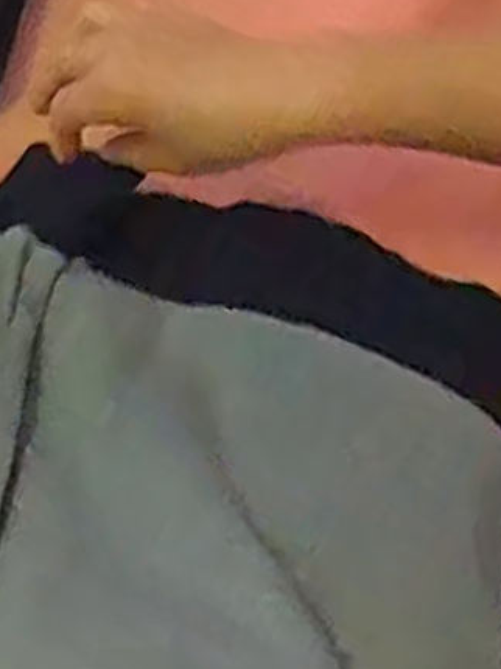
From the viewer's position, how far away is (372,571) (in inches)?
18.95

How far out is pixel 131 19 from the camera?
1.536ft

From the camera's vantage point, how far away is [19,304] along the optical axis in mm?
526

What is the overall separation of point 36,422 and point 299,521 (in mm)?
127

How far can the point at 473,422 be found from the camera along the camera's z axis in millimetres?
535

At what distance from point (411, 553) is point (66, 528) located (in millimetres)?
149

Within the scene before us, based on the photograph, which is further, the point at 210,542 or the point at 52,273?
the point at 52,273

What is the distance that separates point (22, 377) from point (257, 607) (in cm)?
15.3

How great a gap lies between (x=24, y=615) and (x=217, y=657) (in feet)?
0.27

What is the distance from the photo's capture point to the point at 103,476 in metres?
0.49

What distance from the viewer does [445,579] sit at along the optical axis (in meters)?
0.49

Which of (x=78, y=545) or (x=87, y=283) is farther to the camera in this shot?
(x=87, y=283)

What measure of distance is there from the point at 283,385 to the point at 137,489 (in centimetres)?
8.5

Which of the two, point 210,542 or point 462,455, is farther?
point 462,455

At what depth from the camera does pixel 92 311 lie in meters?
0.53

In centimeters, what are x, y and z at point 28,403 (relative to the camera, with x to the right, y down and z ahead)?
(-10.4, 3.2, 50.7)

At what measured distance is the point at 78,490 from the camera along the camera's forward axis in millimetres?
483

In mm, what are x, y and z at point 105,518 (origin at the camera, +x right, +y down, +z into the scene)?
(-63, 79, 475)

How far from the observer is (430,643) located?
0.47m

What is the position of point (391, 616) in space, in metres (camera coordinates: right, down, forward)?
(0.057, 0.115, 0.474)

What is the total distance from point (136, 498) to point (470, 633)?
149 mm
